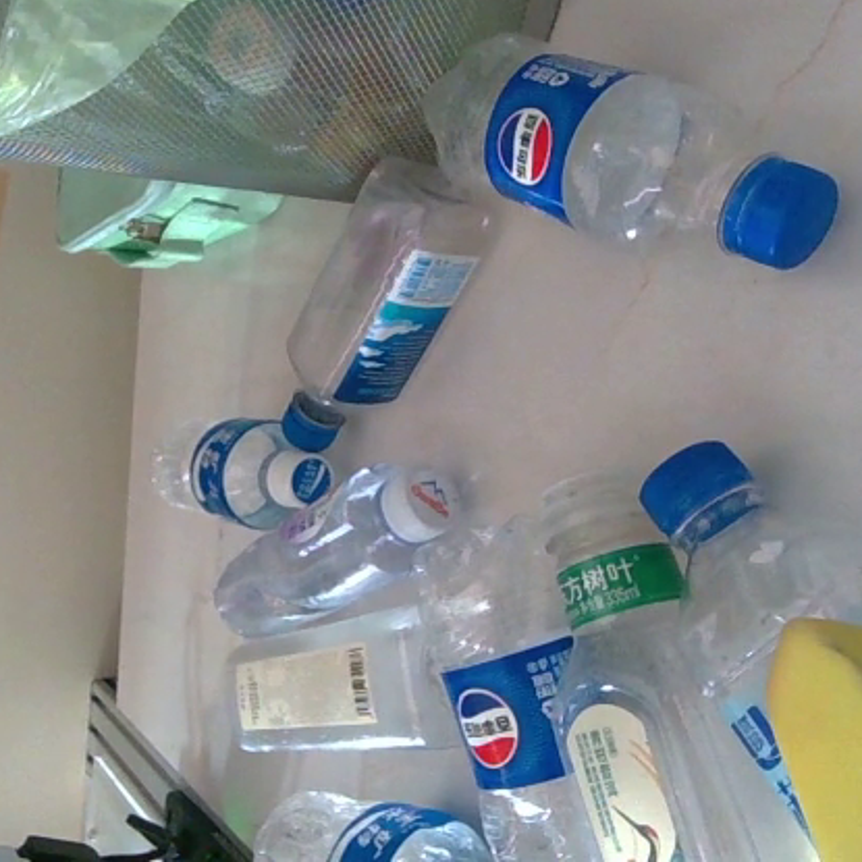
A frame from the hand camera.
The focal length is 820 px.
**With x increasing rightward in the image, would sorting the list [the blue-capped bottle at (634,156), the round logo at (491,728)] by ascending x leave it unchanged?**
No.

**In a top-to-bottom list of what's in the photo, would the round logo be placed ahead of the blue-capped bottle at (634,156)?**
No.

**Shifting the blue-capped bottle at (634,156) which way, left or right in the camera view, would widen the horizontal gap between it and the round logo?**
Right.

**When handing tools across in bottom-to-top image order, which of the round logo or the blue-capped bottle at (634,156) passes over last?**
The blue-capped bottle.

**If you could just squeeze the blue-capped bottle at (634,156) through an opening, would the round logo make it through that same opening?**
Yes.

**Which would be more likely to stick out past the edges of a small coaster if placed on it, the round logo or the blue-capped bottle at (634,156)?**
The blue-capped bottle.

